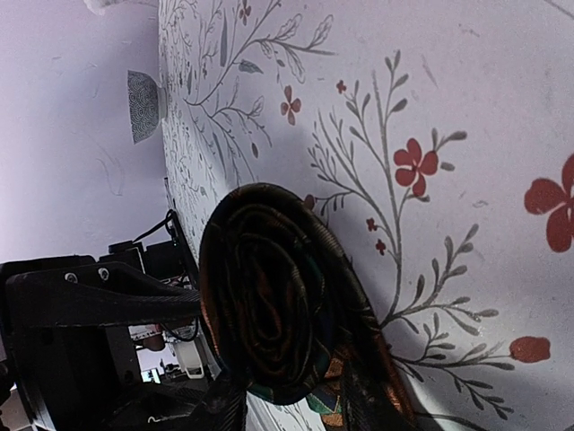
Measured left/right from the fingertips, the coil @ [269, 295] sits 0.008 meters to the left.
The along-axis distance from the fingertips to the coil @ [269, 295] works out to 0.018 meters.
